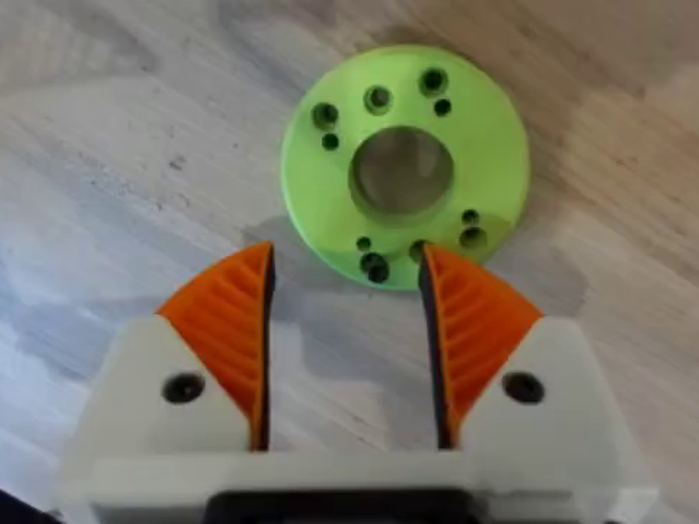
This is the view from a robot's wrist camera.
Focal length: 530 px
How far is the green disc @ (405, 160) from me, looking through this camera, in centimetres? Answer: Approximately 20.6 centimetres.
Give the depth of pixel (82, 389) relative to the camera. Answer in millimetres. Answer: Approximately 277 millimetres.
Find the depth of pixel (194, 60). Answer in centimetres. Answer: Approximately 20.3 centimetres.
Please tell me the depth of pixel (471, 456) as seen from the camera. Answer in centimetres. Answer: Approximately 11.8 centimetres.
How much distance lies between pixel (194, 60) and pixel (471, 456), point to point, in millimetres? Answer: Approximately 171 millimetres.
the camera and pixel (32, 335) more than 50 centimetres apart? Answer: No.
